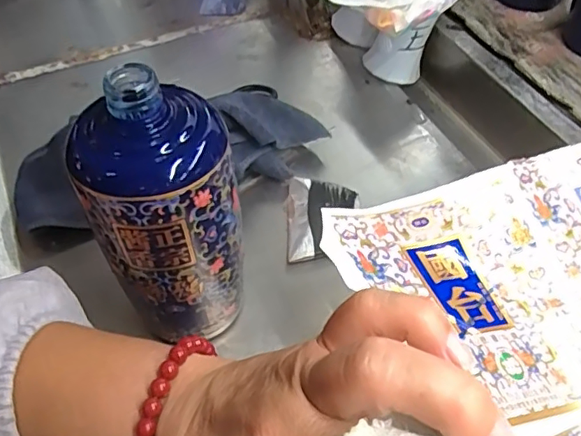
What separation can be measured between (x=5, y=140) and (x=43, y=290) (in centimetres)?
41.5

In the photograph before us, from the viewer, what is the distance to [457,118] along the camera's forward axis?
1.923ft

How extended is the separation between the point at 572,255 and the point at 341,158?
0.205 m

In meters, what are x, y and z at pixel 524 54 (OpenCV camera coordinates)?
(0.219, -0.153, 0.516)

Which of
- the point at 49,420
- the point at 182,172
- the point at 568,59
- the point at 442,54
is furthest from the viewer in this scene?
the point at 442,54

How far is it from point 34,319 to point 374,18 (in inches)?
10.45

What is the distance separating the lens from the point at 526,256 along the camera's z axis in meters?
0.350

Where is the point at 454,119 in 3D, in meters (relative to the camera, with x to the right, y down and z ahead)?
(0.174, -0.104, 0.585)

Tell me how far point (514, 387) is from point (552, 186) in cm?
15.7

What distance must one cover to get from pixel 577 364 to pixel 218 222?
0.722 feet

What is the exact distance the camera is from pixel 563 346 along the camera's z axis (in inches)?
12.61

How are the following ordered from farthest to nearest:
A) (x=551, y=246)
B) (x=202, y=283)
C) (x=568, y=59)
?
1. (x=568, y=59)
2. (x=551, y=246)
3. (x=202, y=283)

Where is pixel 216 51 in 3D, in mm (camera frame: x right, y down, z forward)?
(-81, -184, 605)

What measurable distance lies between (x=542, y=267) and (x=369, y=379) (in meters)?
0.249

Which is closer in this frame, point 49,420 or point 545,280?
point 49,420

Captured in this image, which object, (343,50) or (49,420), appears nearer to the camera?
(49,420)

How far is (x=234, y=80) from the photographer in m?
0.572

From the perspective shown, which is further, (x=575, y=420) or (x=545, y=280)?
(x=545, y=280)

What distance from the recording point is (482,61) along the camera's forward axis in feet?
1.712

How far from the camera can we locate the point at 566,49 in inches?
20.25

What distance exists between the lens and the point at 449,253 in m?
0.345

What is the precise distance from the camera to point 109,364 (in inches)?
9.12

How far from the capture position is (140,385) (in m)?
0.219
